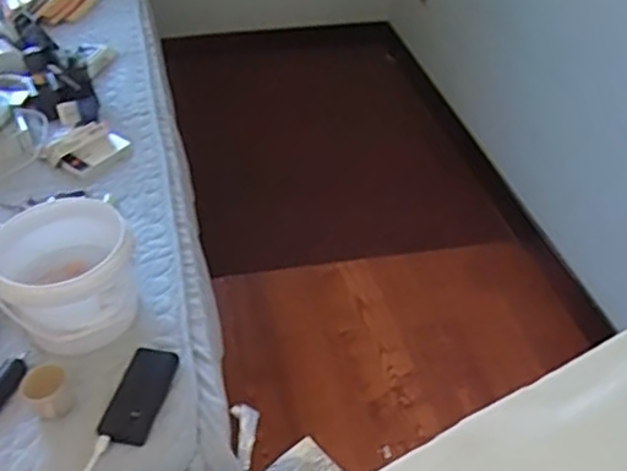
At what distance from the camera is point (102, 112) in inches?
59.45

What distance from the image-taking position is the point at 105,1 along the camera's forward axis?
1.882 meters

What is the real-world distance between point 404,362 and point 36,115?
3.127 ft

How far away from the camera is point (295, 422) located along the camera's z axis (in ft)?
4.885

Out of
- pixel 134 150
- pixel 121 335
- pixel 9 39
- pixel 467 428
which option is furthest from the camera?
pixel 9 39

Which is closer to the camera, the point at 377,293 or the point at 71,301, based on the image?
the point at 71,301

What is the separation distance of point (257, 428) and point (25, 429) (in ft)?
1.982

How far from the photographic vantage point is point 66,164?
1355mm

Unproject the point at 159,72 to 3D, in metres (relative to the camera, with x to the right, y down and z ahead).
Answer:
(-0.358, -0.378, 1.645)

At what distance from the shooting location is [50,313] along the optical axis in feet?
3.182

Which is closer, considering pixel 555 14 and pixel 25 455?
pixel 25 455

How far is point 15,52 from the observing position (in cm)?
151.2

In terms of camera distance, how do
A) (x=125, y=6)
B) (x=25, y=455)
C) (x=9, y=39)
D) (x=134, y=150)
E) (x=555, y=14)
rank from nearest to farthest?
(x=25, y=455)
(x=134, y=150)
(x=9, y=39)
(x=125, y=6)
(x=555, y=14)

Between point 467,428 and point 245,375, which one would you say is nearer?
point 467,428

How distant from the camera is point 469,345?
161.7 cm

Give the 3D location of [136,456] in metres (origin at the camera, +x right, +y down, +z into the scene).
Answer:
(-0.231, 0.288, 0.917)

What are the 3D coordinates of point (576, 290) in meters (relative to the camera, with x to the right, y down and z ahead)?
(0.626, 0.130, 1.716)

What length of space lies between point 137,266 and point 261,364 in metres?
0.508

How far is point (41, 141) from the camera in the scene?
4.730 feet

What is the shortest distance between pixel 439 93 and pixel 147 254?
159.8 centimetres

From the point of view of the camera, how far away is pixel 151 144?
1402 mm

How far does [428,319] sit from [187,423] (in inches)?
33.92

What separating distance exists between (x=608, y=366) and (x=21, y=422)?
2.396 feet
